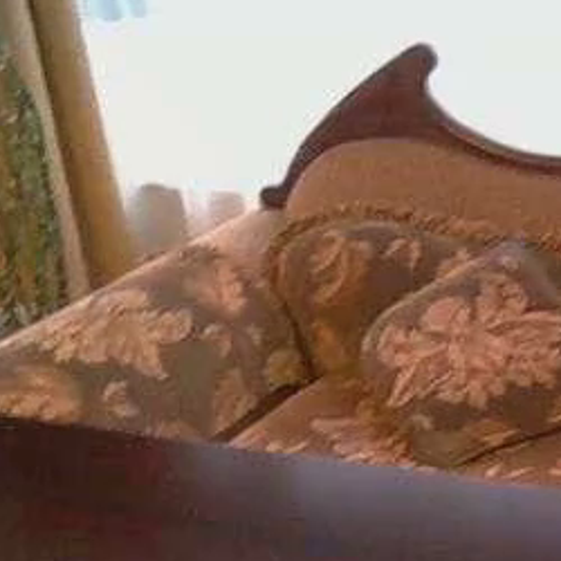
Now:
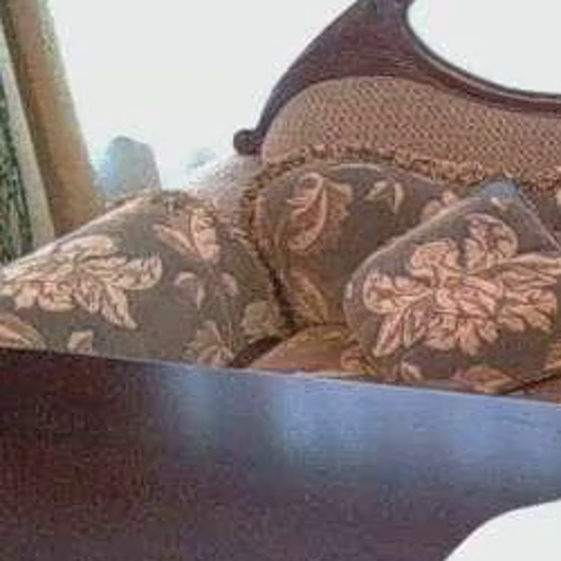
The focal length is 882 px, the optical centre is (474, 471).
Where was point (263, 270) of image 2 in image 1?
[286, 321]
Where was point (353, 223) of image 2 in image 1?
[371, 278]
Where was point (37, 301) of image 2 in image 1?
[75, 354]
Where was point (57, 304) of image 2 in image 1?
[93, 356]
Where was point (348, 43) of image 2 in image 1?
[369, 109]
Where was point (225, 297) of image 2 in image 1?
[249, 347]
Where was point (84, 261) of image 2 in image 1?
[118, 315]
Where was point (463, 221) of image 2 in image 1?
[474, 279]
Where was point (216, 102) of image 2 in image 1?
[244, 154]
